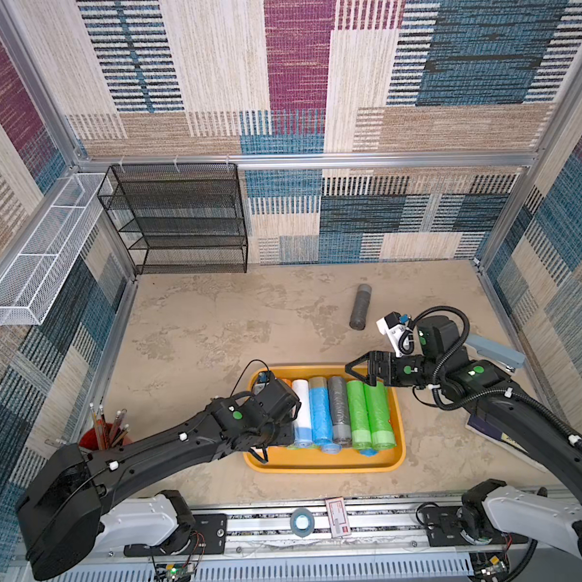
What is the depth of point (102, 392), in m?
0.994
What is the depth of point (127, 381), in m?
0.989
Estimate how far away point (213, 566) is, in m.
0.722
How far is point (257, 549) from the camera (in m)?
0.736
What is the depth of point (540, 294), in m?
0.995
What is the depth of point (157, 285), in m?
1.189
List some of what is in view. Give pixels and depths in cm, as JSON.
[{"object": "green roll beside white", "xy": [360, 428], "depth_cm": 80.7}, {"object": "tape roll on rail", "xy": [302, 532], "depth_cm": 74.5}]
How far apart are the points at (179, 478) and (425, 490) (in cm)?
54.5
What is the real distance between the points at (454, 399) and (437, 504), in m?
0.302
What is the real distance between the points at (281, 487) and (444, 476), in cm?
36.5
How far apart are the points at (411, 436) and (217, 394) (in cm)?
51.1
